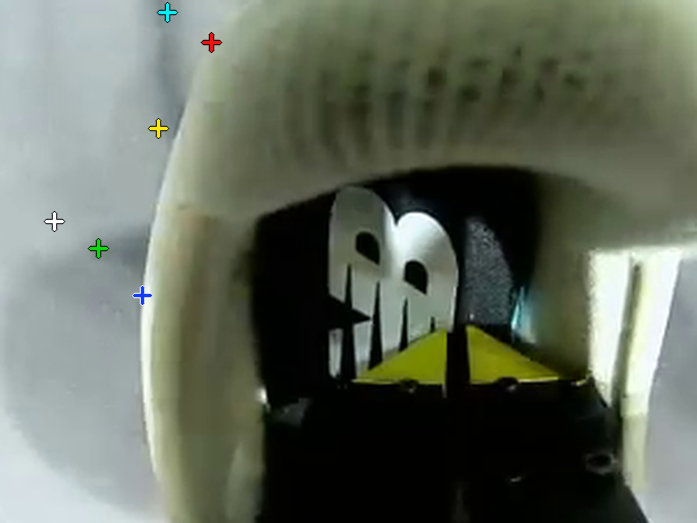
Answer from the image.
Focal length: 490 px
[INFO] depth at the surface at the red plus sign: 12.5 cm
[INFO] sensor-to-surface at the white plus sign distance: 13.7 cm
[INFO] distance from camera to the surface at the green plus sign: 14.0 cm
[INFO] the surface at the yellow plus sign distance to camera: 13.2 cm
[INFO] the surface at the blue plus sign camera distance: 14.4 cm
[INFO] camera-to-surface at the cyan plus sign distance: 12.3 cm
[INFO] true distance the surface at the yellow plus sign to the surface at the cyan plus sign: 3.3 cm
